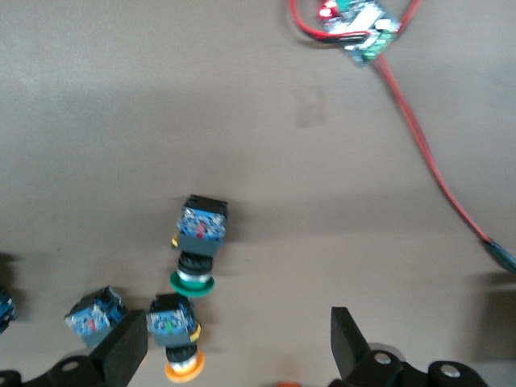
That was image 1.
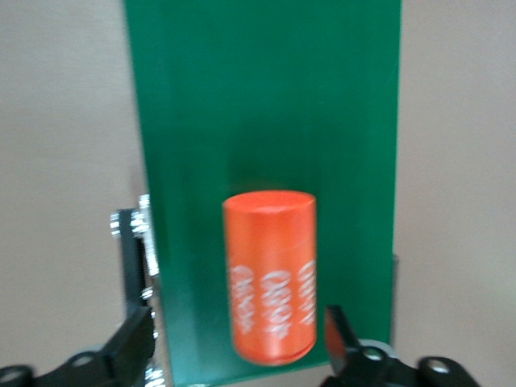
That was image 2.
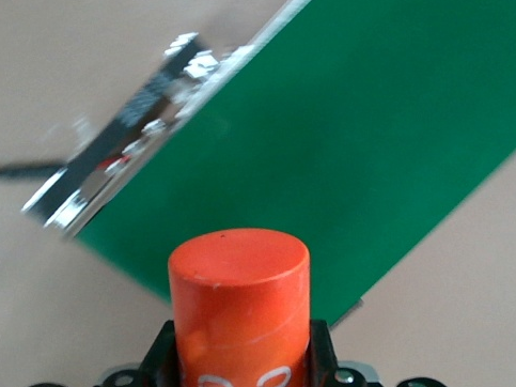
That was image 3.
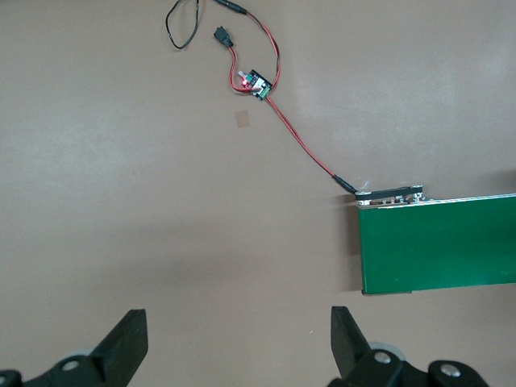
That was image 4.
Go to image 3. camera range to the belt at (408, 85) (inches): 8
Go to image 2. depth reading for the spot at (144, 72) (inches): 6
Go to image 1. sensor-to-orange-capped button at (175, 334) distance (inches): 11
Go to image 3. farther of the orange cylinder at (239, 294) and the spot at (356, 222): spot at (356, 222)
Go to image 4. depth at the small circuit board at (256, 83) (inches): 22
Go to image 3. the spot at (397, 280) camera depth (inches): 13
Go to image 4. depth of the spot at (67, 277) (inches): 25
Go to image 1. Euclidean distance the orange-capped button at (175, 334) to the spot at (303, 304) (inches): 5
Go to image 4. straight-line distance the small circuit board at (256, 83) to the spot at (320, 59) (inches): 5
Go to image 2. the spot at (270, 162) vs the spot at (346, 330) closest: spot at (346, 330)
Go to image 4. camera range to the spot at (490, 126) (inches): 22
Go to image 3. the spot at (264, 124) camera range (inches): 8
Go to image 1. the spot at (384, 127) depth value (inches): 10
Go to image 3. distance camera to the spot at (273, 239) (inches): 6
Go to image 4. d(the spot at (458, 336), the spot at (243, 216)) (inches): 19
